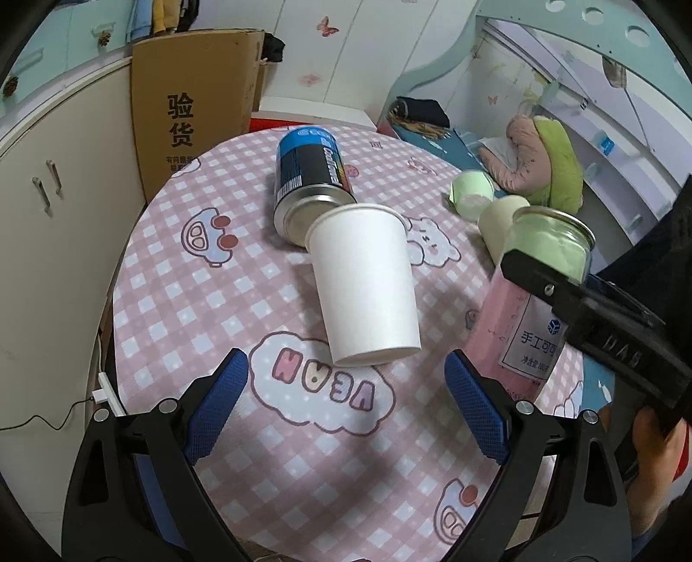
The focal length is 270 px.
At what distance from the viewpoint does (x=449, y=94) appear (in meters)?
1.347

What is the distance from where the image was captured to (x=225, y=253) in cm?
19.4

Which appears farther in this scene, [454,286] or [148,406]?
[454,286]

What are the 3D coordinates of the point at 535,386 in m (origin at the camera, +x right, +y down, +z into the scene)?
(0.109, 0.062, 0.115)

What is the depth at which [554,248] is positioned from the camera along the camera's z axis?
0.116 m

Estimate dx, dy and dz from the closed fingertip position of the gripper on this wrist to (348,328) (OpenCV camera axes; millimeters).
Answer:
(1, -7, 13)

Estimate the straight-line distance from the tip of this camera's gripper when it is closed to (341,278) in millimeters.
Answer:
40

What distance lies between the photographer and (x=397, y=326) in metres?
0.140

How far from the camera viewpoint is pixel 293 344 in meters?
0.168

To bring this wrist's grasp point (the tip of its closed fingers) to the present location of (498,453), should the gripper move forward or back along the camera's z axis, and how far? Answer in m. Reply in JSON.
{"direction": "back", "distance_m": 0.071}

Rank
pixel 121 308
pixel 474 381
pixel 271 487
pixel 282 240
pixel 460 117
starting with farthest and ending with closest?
pixel 460 117
pixel 282 240
pixel 121 308
pixel 271 487
pixel 474 381

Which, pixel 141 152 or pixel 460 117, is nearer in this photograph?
pixel 141 152

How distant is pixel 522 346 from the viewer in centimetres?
12.0

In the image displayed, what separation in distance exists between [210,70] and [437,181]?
78.9cm

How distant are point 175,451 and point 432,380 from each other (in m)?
0.173

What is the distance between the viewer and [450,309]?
0.226 metres

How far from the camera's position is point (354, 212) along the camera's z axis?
0.155 meters

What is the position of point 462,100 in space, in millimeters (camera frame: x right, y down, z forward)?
(788, -1208, 1386)

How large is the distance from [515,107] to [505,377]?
219.5 cm

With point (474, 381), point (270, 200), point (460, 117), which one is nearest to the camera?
point (474, 381)

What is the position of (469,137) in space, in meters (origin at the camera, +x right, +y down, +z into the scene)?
(0.854, -0.976, 1.508)

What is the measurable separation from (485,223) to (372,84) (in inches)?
58.84

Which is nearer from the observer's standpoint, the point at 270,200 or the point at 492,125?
the point at 270,200

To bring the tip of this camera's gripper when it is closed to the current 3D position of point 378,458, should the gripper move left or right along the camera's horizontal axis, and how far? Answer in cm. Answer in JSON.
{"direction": "right", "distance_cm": 2.0}

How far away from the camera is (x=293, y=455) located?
0.126 m

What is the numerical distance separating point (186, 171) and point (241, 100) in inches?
27.77

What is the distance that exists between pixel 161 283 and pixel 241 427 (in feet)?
0.383
